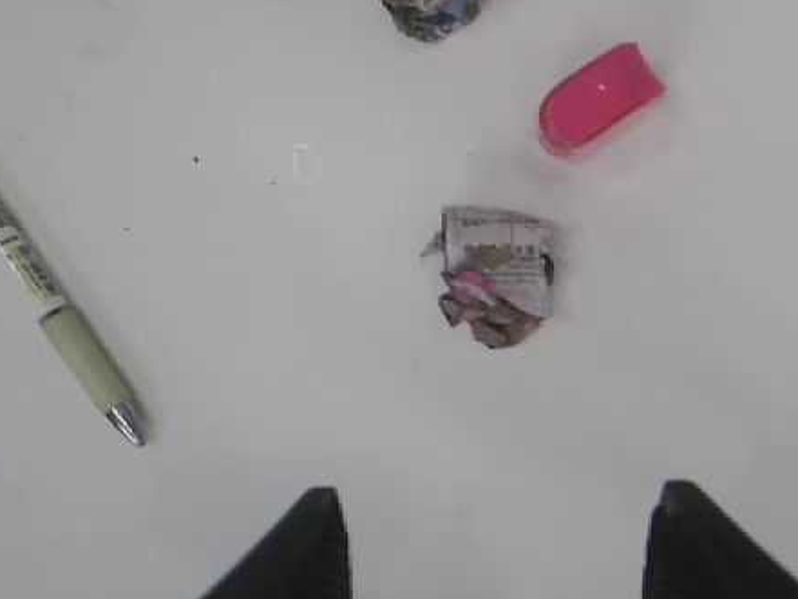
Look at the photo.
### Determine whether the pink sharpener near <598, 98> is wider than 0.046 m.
No.

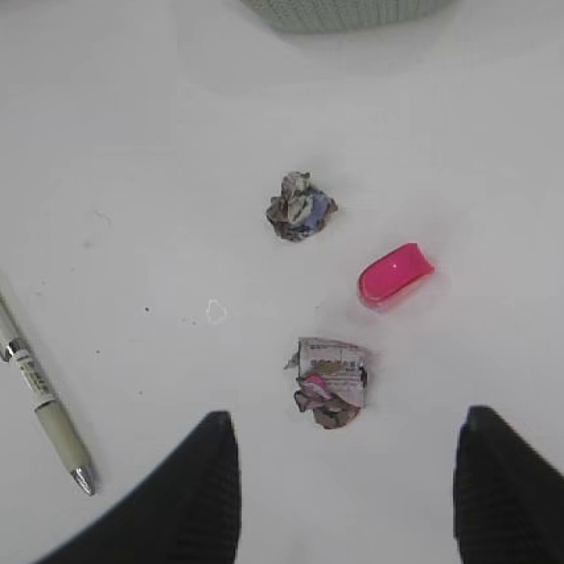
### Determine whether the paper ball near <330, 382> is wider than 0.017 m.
Yes.

